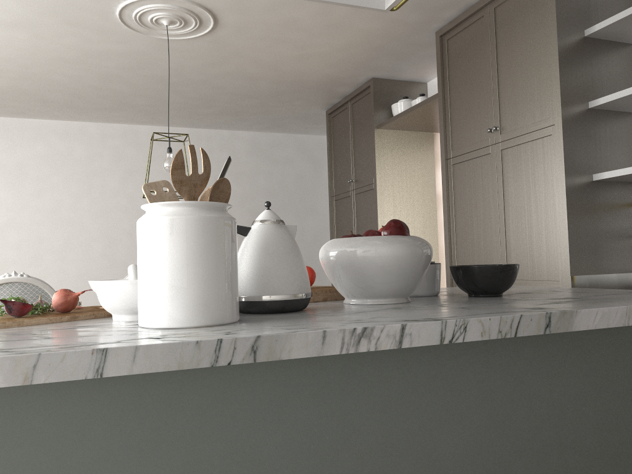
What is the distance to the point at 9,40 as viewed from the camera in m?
3.65

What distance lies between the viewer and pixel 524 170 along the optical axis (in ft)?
9.84

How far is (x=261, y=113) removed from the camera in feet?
18.4

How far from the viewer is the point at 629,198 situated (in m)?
2.85

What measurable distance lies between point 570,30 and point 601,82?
0.31 m

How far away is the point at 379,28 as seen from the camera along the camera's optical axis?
3647 millimetres

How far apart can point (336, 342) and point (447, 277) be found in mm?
2960

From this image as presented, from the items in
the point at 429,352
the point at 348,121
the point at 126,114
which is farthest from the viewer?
the point at 126,114

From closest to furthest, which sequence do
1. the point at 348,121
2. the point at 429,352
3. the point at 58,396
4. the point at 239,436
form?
1. the point at 58,396
2. the point at 239,436
3. the point at 429,352
4. the point at 348,121

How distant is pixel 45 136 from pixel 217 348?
561 centimetres

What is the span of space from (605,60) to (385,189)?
205 centimetres

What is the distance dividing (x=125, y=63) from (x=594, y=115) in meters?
3.22

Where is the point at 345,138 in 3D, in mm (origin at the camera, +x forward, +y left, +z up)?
(5221, -280, 939)

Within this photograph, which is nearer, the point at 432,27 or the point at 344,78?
the point at 432,27

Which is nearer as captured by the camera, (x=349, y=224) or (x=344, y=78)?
(x=344, y=78)

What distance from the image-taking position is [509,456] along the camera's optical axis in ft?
3.35

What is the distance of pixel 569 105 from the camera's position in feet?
8.99

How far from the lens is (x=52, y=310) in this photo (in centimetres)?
120

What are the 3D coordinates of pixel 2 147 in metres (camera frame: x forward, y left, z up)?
(5.42, 3.10, 0.89)

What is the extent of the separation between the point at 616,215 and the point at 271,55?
8.44ft

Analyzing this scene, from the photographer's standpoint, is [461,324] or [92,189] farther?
[92,189]

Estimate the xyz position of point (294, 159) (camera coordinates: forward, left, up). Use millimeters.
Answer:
(6524, 254, 923)

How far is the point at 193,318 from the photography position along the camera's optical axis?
2.92 ft
